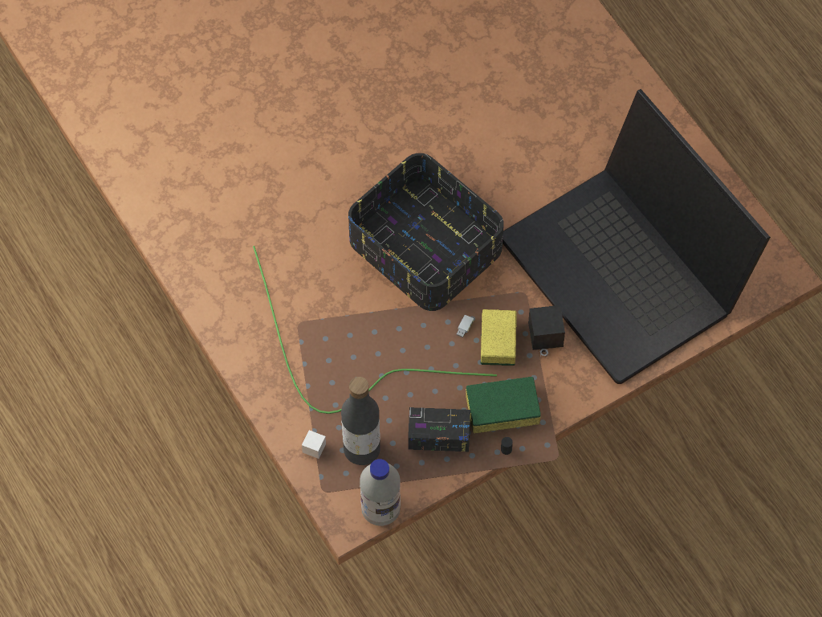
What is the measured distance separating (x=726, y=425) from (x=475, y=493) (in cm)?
51.4

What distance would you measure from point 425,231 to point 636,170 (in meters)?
0.375

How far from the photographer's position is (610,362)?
390.2 centimetres

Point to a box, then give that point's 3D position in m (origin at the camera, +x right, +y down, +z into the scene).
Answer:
[438,429], at (0.045, 0.195, 3.809)

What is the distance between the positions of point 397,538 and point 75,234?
94.1cm

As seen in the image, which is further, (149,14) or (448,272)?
(149,14)

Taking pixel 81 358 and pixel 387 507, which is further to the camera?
pixel 81 358

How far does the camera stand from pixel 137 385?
465.9 centimetres

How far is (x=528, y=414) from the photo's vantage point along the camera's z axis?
383.2cm

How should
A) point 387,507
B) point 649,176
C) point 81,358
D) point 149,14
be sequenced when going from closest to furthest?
point 387,507
point 649,176
point 149,14
point 81,358

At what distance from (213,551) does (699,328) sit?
1.111 meters

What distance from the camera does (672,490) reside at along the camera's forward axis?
4.551 m

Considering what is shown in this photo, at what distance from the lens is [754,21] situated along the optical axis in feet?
16.632

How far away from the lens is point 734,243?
12.640 ft

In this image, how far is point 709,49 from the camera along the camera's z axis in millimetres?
5035

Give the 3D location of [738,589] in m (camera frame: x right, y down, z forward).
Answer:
(0.618, 0.530, 4.454)

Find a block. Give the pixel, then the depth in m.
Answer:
(314,444), 3.813 m

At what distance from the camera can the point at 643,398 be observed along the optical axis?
464.4cm

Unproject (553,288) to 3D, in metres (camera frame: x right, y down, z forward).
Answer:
(0.240, -0.034, 3.969)
